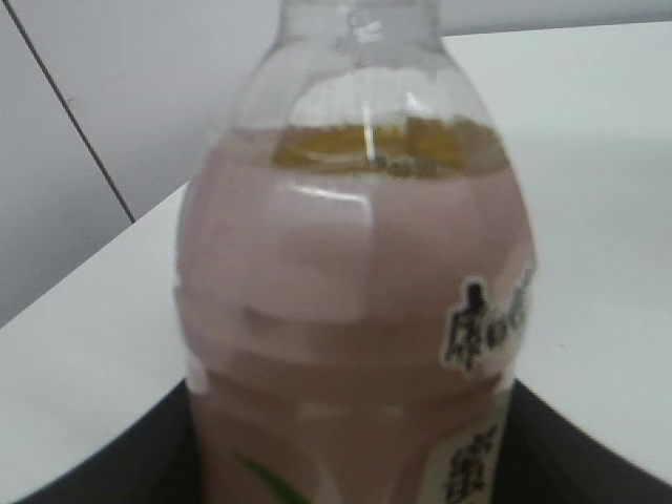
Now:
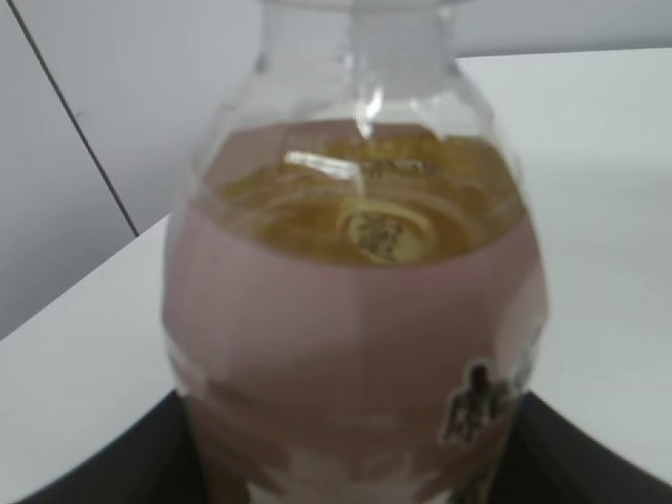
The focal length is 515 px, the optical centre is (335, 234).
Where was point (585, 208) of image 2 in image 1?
[577, 185]
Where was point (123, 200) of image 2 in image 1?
[117, 185]
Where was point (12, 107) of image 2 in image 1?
[2, 93]
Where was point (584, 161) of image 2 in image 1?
[577, 138]
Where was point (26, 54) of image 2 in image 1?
[16, 38]
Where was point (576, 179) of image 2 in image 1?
[569, 156]
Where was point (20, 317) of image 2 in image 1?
[18, 303]
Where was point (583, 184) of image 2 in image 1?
[576, 161]
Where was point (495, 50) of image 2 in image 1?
[489, 29]
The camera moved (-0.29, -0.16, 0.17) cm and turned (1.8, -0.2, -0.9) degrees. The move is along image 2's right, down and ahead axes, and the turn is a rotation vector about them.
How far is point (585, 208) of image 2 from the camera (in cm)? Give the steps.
Same point in image 1: (577, 185)
Lens distortion: small
With the camera's turn undone = (577, 185) rotated by (-1.8, 0.2, 0.9) degrees = (579, 205)
Shift in x = 579 − 585 = -6 px, too small to triangulate
Depth by eye ≈ 35.2 cm
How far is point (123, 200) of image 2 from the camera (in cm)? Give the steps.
Same point in image 1: (117, 185)
Lens distortion: small
With the camera's turn undone = (117, 185) rotated by (-1.8, 0.2, 0.9) degrees = (120, 198)
Shift in x = 120 − 123 = -3 px, too small to triangulate
Depth by eye ≈ 53.4 cm
